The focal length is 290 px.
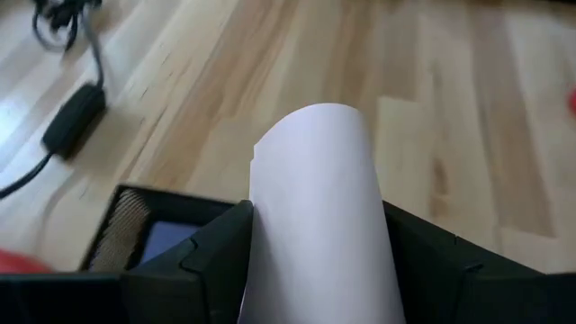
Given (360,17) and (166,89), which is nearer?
(166,89)

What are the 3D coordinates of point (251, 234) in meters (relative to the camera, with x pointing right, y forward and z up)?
(-0.013, 0.099, -0.024)

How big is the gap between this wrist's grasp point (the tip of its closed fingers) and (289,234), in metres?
0.030

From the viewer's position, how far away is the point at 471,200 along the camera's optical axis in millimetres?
223

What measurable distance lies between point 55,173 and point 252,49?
20.5 centimetres

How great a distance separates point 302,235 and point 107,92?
26.5cm

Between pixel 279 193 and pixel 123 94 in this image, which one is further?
pixel 123 94

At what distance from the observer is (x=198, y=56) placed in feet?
0.961

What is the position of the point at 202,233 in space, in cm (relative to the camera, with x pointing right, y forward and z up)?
(-2.3, 7.6, -1.8)

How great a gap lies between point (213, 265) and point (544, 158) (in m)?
0.297

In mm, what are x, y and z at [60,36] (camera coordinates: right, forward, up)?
(-230, 290, 129)

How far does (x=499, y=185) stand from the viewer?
0.756 ft

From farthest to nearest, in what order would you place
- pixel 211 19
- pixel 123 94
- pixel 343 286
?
pixel 211 19 → pixel 123 94 → pixel 343 286

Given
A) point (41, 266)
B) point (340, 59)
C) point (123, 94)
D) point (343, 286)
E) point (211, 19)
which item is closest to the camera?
point (343, 286)

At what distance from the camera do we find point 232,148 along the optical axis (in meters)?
0.239

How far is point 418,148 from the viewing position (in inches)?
9.68

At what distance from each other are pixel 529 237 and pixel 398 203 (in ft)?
0.315

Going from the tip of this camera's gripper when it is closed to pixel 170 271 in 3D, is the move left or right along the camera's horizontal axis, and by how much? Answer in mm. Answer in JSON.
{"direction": "left", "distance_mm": 34}

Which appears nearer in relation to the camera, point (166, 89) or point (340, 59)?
point (166, 89)

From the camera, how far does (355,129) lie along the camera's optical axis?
0.097 meters

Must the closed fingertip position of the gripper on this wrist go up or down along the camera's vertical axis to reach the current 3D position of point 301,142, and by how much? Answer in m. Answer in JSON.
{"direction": "up", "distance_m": 0.026}

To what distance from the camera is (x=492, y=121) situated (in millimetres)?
264

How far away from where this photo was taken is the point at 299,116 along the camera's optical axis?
0.098 metres

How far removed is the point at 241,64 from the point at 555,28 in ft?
1.202

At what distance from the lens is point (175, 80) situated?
0.275m

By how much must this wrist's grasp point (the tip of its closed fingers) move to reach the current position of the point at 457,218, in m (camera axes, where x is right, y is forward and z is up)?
(0.115, 0.106, -0.021)

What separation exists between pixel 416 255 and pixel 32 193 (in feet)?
0.856
